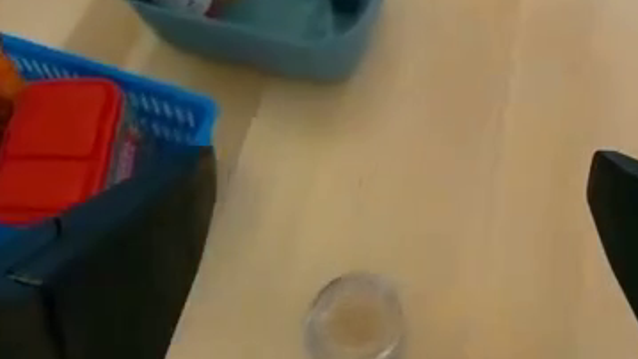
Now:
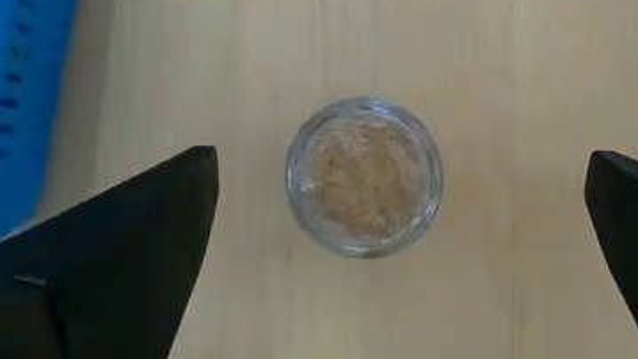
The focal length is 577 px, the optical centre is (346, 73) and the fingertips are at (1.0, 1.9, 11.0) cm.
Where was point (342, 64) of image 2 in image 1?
[360, 249]
